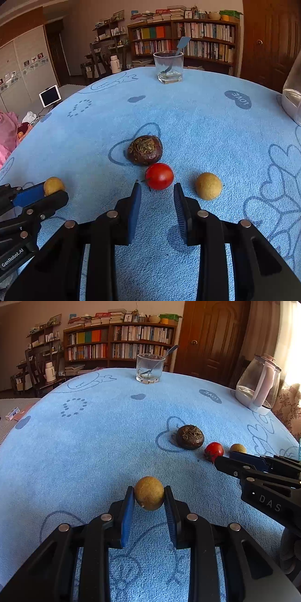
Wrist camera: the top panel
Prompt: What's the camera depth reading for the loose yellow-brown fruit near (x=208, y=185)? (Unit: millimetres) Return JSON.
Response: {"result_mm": 120}

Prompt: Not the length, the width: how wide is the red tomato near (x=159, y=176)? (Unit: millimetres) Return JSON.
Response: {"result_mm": 28}

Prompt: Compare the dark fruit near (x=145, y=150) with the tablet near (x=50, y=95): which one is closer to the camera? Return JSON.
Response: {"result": "dark fruit"}

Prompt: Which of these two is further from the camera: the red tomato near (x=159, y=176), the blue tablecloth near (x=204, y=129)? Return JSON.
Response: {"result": "blue tablecloth"}

